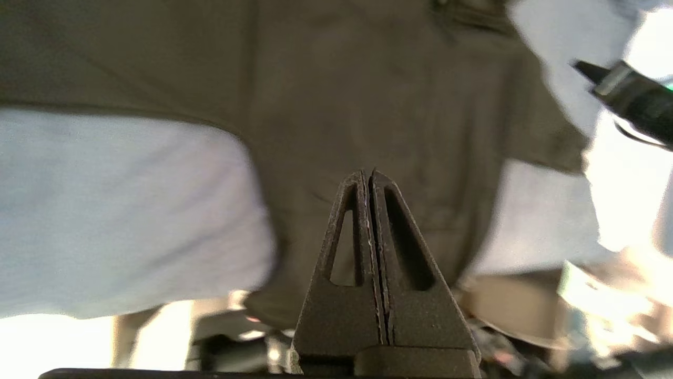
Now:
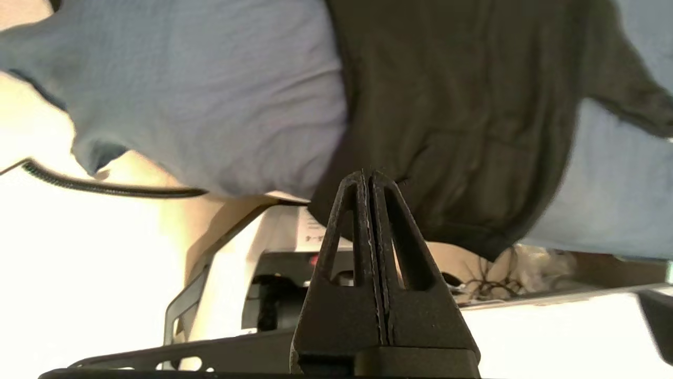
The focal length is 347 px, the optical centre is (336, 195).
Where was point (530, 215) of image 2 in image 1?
[458, 284]
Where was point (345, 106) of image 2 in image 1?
[274, 244]
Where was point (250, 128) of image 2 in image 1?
[166, 290]
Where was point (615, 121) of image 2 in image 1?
[536, 169]
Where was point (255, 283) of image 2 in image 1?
[195, 344]
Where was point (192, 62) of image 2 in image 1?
[83, 255]
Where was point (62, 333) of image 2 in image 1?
out of view
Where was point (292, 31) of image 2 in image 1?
[207, 188]
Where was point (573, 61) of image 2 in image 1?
[502, 131]
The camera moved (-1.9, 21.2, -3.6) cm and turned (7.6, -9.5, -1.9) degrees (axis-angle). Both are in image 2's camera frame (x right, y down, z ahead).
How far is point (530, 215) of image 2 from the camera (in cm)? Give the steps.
In image 1: (458, 284)
Lens distortion: small
Without the rotation = (458, 284) rotated by (-7.6, 9.5, 1.9) degrees = (531, 350)
Parallax in y = 350 - 215 = 135 px
Pixels from centre = 350 - 195 = 155 px
Depth = (focal length * move down - pixels from centre * move ahead) / parallax = (347 * 21.2 - 155 * (-3.6)) / 135 = (7356.4 - (-558)) / 135 = 7914.4 / 135 = 58.6 cm
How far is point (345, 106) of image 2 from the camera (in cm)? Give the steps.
In image 1: (274, 244)
Lens distortion: small
Without the rotation = (274, 244) rotated by (-7.6, 9.5, 1.9) degrees = (329, 290)
Parallax in y = 290 - 106 = 184 px
Pixels from centre = 290 - 195 = 95 px
Depth = (focal length * move down - pixels from centre * move ahead) / parallax = (347 * 21.2 - 95 * (-3.6)) / 184 = (7356.4 - (-342)) / 184 = 7698.4 / 184 = 41.8 cm
